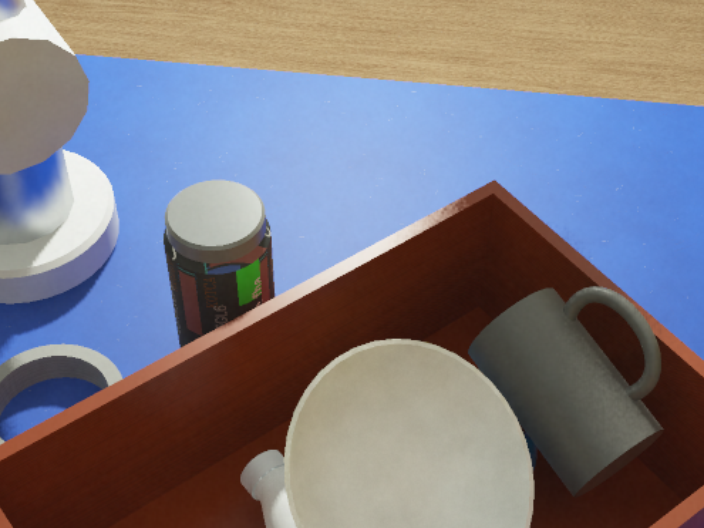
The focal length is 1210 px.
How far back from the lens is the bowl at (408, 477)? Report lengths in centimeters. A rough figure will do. Estimated at 72 cm.
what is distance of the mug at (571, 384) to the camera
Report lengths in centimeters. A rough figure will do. 72 cm or so.
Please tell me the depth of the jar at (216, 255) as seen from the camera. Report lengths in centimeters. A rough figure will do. Estimated at 73 cm.
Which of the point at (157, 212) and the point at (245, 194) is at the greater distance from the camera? The point at (157, 212) is more distant.
